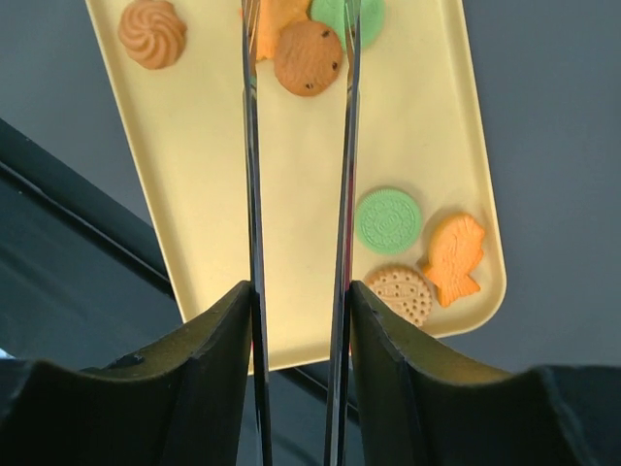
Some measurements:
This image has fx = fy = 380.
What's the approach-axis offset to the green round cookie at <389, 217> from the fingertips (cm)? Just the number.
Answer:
8.9
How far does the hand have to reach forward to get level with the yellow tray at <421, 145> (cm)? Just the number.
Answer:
12.4
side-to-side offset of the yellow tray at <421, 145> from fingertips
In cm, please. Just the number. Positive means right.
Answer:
7.6
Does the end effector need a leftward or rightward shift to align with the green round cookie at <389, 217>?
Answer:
right
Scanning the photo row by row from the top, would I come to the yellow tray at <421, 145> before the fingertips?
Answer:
yes
